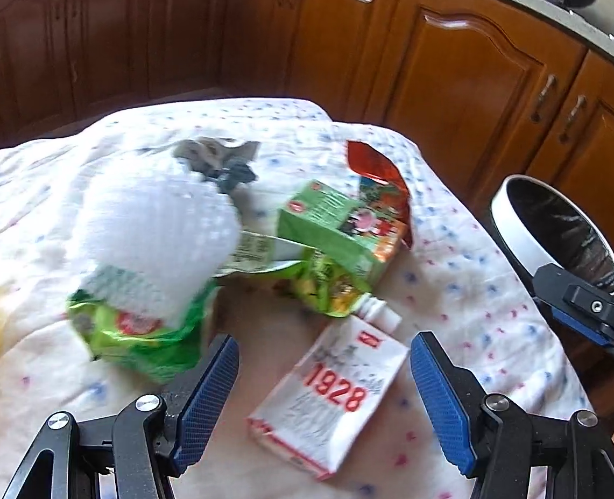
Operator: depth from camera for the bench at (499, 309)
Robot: 23.7 cm
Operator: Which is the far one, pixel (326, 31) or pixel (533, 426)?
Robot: pixel (326, 31)
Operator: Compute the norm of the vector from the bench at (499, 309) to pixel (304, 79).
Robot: 98.1 cm
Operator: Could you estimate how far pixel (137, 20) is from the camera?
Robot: 96.4 cm
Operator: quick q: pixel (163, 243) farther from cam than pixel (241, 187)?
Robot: no
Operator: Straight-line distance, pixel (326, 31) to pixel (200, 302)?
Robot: 96.2 cm
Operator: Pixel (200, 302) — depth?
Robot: 15.0 cm
